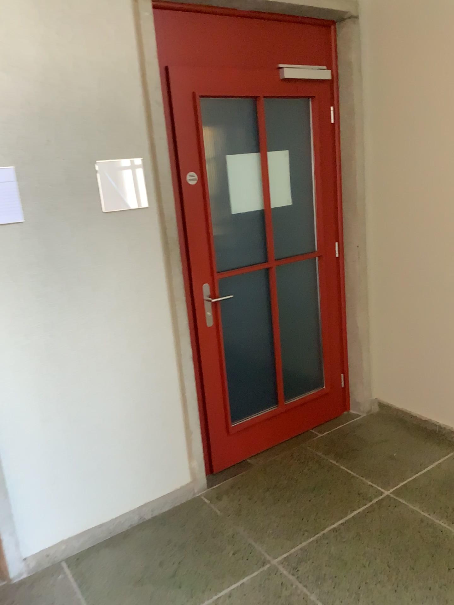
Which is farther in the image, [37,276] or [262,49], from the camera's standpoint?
[262,49]

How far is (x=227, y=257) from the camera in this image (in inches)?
106

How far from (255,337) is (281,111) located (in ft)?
4.11

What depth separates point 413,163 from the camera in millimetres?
2773

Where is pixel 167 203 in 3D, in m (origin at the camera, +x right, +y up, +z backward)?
(-0.27, 0.43, -2.33)

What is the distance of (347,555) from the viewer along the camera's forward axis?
212 centimetres

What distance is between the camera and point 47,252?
207 cm

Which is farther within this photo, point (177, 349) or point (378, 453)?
point (378, 453)

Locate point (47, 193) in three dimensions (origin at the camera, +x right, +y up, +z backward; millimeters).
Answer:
(-722, 413, -2041)

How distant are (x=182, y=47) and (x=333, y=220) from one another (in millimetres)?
1316

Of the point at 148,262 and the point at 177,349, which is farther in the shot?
the point at 177,349

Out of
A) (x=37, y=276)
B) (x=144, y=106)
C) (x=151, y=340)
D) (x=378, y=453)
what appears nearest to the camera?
(x=37, y=276)

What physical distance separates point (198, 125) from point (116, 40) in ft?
1.73

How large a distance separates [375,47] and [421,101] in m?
0.44

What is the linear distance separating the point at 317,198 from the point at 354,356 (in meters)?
1.07

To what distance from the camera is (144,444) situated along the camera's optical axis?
246 cm

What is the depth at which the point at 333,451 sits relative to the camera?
2.90 m

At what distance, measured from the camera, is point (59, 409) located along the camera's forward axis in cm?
219

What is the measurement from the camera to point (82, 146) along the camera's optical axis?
2096 mm

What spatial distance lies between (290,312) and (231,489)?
3.43ft

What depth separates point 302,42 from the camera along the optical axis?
2754 mm

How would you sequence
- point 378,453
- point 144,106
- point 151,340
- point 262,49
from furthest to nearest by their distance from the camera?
point 378,453, point 262,49, point 151,340, point 144,106

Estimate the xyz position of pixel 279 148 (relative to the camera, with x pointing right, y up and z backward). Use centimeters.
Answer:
(29, 80, -275)
